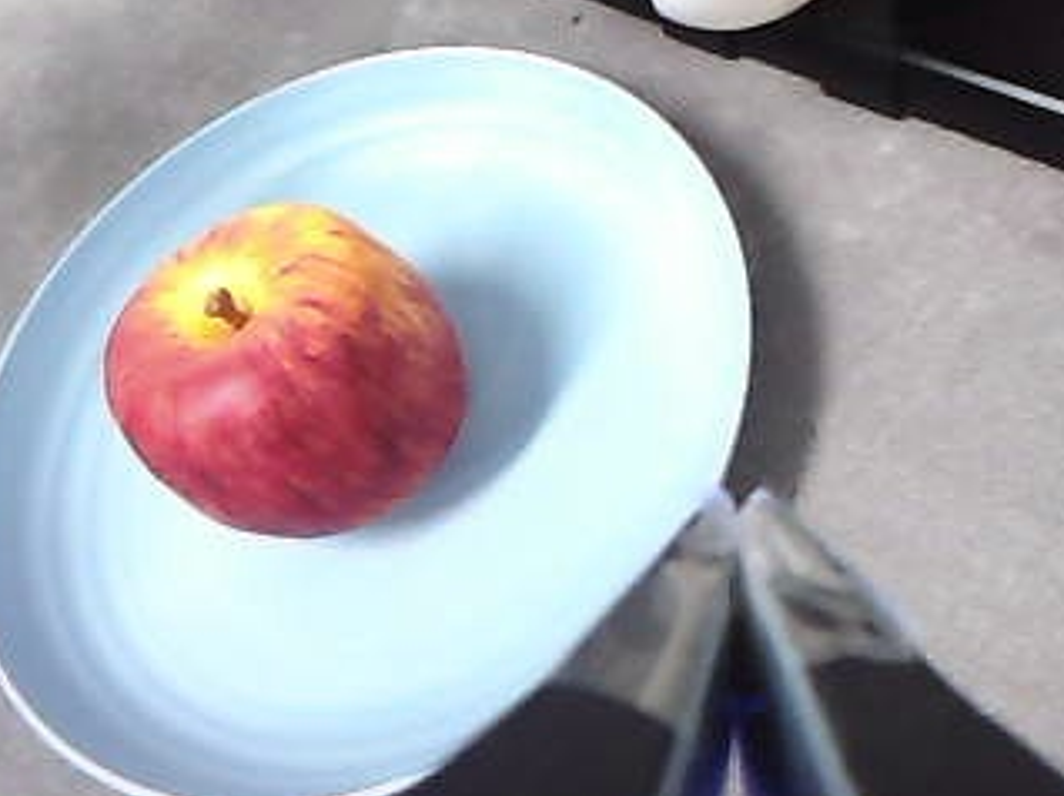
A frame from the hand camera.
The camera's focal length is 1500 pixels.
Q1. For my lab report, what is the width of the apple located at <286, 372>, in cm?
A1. The apple located at <286, 372>: about 7.4 cm.

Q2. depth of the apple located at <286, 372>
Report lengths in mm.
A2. 315 mm from the camera.

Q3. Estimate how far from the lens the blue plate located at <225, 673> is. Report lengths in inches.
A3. Somewhere near 13.9 in.

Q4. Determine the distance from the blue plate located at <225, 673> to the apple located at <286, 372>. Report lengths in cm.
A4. Close to 8.5 cm.

